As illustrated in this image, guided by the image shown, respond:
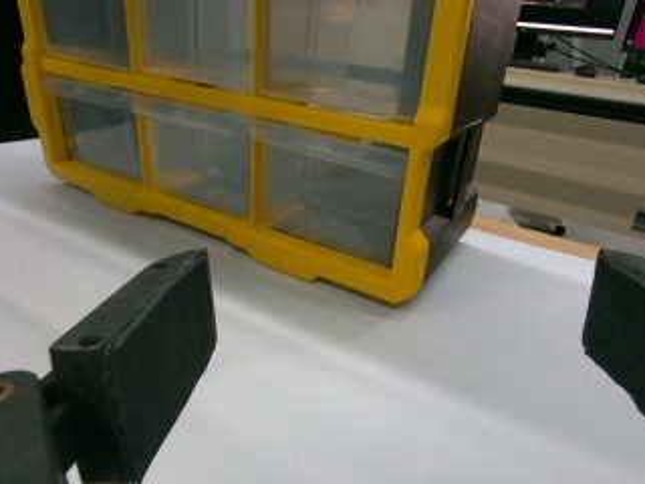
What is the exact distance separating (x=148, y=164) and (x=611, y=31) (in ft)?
4.975

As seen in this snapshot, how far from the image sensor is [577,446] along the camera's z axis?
7.68 inches

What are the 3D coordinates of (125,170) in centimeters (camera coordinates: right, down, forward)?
(-17.7, -6.5, 41.3)

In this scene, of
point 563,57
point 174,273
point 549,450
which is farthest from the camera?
point 563,57

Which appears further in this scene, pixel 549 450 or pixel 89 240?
pixel 89 240

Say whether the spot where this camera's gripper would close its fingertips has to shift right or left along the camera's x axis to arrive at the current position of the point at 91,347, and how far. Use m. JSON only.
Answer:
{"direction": "left", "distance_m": 0.051}

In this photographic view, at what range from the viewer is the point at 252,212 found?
13.16 inches

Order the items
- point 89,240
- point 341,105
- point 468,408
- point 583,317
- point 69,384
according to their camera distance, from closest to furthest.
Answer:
1. point 69,384
2. point 468,408
3. point 341,105
4. point 583,317
5. point 89,240

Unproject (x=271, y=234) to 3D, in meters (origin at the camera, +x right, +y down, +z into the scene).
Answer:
(-0.037, -0.005, 0.329)

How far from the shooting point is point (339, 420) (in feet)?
0.674

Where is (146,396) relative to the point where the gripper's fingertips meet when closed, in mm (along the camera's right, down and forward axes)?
(-47, 19, -38)

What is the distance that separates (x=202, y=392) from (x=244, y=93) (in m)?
0.195

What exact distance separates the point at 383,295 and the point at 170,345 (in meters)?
0.214

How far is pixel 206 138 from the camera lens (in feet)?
1.134

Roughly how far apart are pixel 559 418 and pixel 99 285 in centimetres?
28.7

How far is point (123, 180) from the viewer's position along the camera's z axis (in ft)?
1.344

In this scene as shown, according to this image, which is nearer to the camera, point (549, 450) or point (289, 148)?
point (549, 450)

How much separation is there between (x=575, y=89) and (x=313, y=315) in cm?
102.3

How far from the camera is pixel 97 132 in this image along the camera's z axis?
418 mm

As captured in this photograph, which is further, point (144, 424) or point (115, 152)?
point (115, 152)

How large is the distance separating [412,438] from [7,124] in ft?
4.237

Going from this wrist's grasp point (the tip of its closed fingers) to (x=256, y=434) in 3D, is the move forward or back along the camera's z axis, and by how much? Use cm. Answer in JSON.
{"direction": "forward", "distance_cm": 8.6}

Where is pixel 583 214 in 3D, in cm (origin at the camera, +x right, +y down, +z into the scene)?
(78.5, -8.2, 125.1)

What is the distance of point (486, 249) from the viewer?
1.262 feet

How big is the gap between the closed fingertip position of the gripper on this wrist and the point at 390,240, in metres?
0.177

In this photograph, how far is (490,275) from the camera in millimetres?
341

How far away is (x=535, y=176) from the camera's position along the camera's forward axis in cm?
128.8
